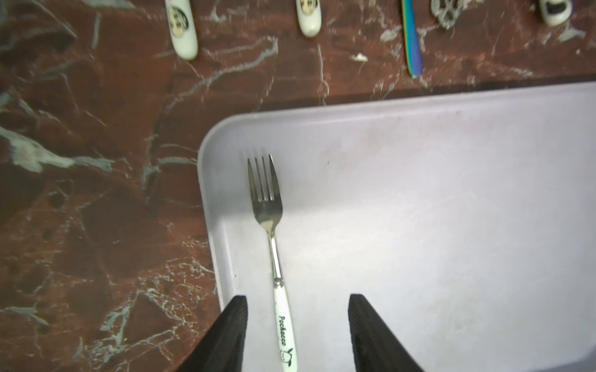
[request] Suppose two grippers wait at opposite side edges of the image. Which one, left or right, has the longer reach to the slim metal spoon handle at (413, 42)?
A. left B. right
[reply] A
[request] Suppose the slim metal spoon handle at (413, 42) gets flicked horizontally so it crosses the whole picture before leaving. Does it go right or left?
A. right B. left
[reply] B
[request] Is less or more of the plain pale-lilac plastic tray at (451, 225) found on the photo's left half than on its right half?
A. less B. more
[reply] A
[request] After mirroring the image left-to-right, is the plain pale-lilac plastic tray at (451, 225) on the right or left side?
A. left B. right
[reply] A
